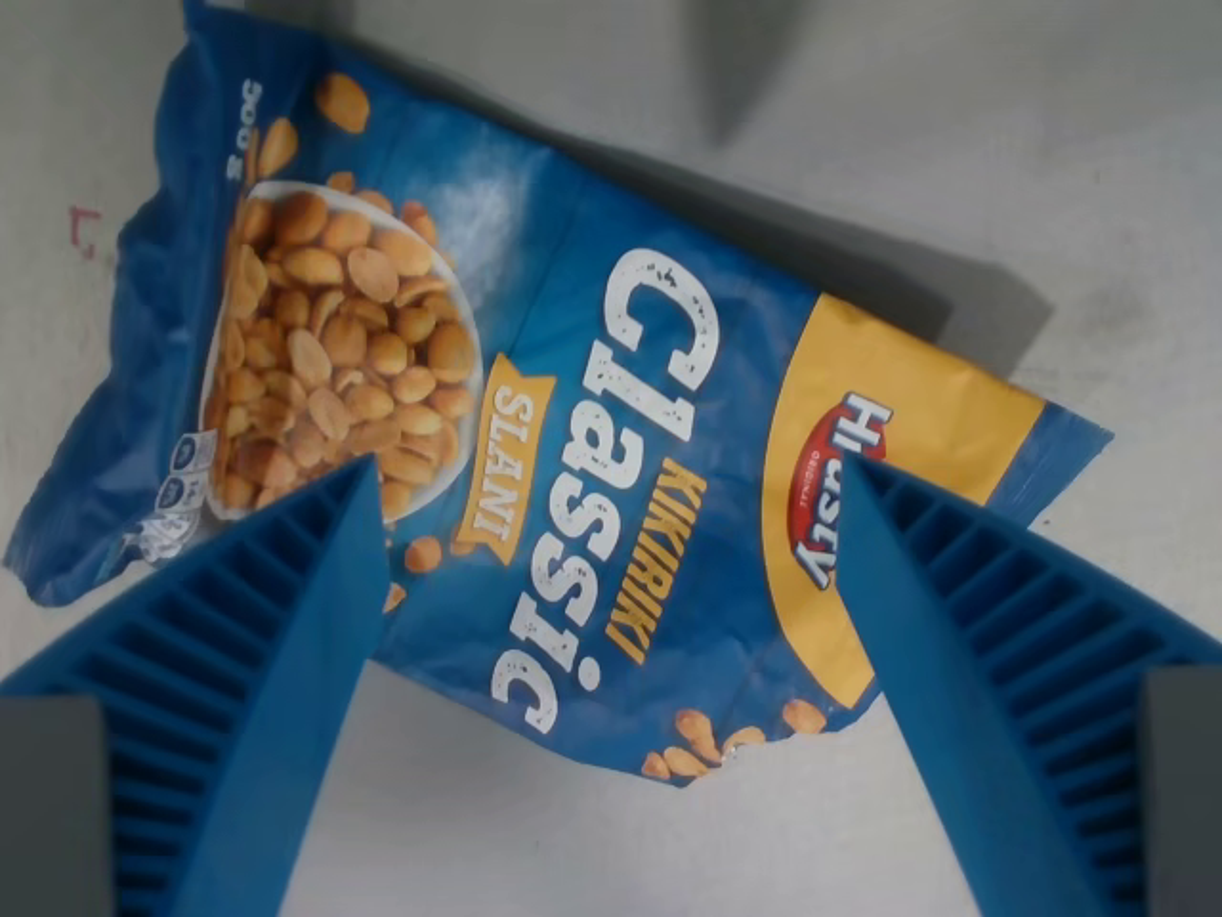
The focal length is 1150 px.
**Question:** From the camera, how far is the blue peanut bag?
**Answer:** 275 mm

